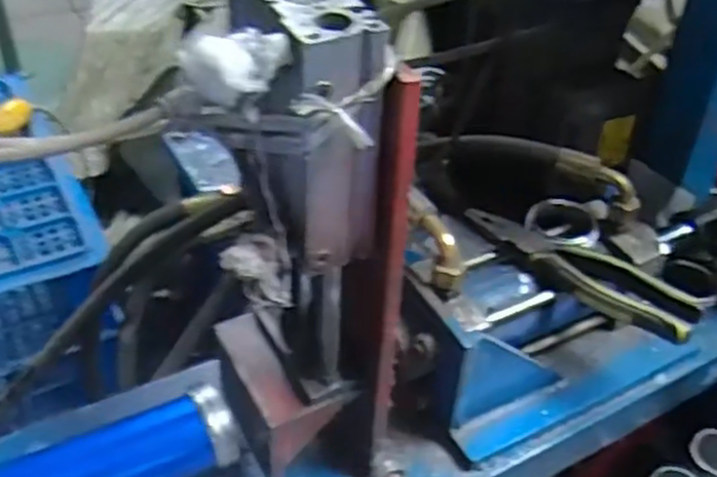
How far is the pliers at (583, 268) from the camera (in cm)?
60.6
